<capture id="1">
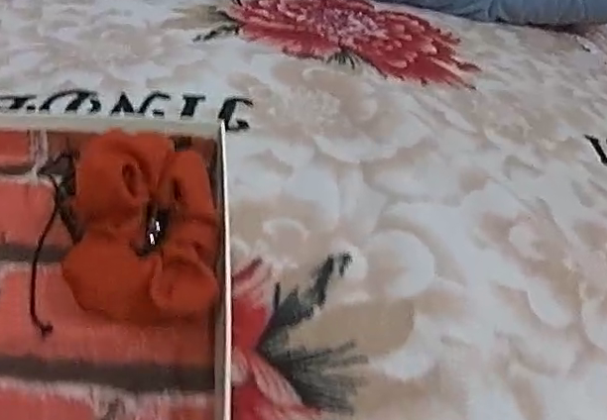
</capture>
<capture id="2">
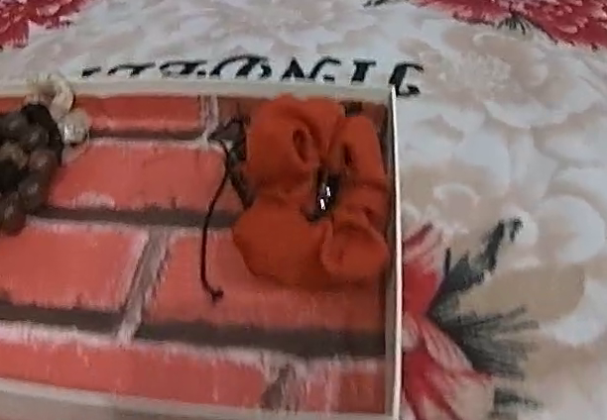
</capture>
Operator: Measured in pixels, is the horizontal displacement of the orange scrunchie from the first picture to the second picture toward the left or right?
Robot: right
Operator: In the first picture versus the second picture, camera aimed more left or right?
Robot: right
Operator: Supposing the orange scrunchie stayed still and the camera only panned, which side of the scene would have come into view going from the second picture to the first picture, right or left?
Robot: right
